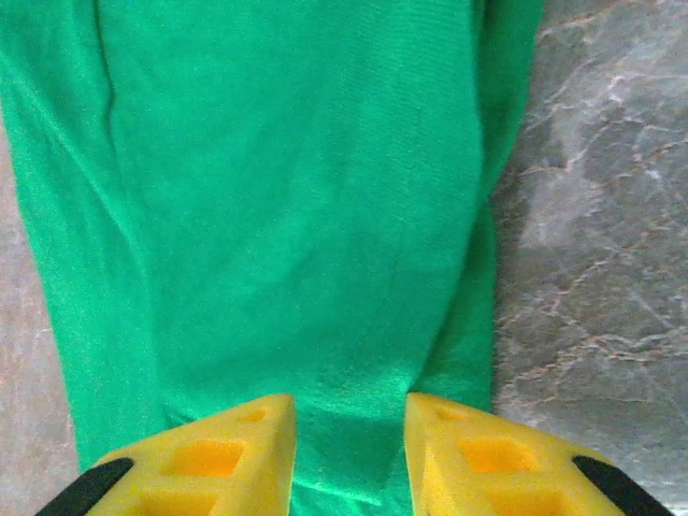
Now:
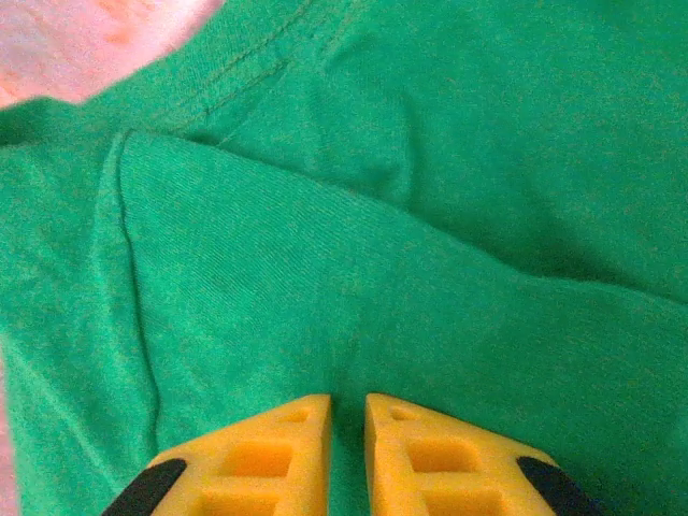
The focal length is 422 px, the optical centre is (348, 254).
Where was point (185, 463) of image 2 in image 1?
on the gripper
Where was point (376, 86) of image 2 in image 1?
out of view
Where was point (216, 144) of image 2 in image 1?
out of view
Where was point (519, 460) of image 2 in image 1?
on the gripper
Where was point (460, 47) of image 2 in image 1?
out of view
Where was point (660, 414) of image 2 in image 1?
out of view
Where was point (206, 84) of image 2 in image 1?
out of view
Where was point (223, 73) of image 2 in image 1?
out of view
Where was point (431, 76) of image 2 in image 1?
out of view
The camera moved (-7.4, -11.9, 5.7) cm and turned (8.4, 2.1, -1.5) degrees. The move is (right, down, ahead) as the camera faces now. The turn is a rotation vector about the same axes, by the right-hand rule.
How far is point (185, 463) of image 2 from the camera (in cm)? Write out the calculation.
In image 1: it moves with the camera, so can't triangulate
Depth ~ 6.2 cm
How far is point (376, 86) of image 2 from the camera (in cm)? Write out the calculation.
In image 1: out of view, so can't triangulate
Depth ~ 9.8 cm
